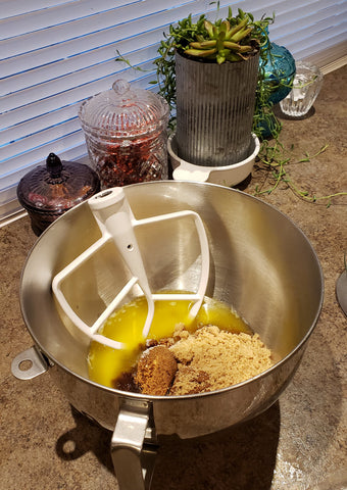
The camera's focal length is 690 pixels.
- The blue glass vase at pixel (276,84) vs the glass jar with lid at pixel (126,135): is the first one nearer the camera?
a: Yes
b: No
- b: No
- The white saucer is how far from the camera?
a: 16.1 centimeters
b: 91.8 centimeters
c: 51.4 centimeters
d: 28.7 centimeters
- b: 91.8 centimeters
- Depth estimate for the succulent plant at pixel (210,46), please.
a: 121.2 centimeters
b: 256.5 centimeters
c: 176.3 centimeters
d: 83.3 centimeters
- d: 83.3 centimeters
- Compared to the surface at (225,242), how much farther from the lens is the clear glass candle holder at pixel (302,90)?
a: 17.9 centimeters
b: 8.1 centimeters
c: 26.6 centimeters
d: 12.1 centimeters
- c: 26.6 centimeters
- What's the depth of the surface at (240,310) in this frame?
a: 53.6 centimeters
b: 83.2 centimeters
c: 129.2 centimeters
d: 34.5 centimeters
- b: 83.2 centimeters
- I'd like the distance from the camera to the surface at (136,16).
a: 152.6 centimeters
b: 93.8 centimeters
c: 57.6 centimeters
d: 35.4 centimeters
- b: 93.8 centimeters
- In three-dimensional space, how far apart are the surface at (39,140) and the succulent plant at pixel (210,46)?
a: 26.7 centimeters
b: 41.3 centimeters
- a: 26.7 centimeters
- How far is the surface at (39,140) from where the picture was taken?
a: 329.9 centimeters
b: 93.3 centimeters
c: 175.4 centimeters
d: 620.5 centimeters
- b: 93.3 centimeters
